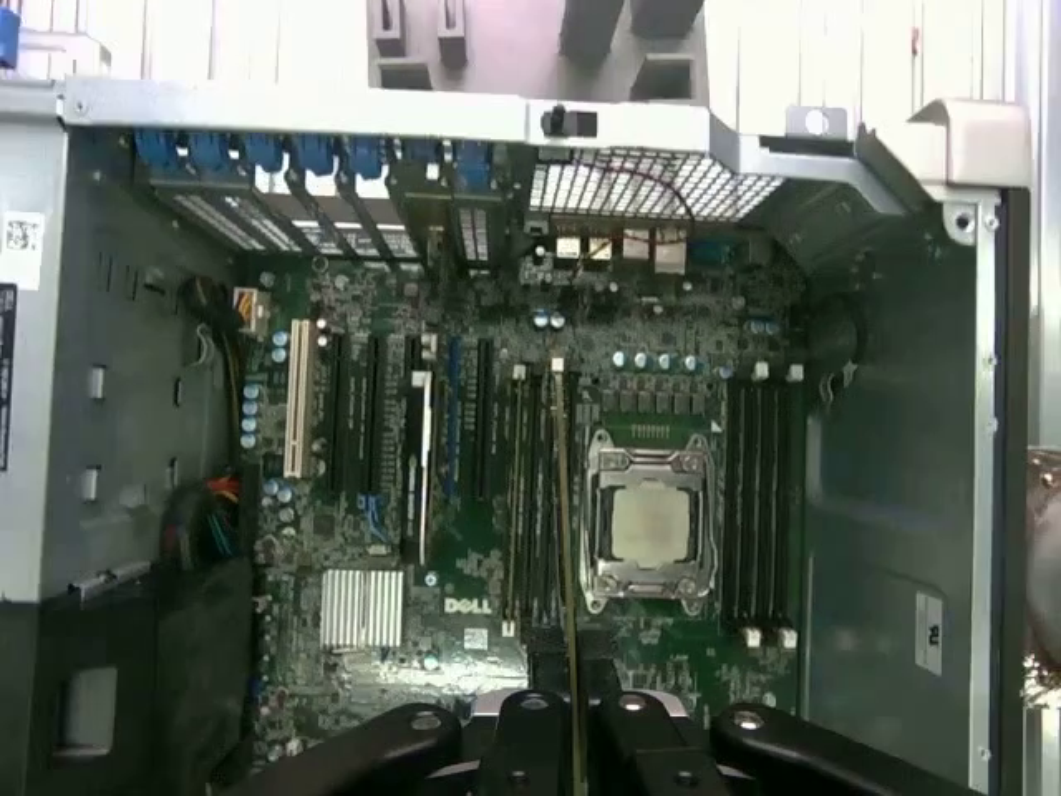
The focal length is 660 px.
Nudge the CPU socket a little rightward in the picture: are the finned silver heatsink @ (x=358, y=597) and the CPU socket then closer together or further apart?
Further apart
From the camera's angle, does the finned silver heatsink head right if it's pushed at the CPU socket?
Yes
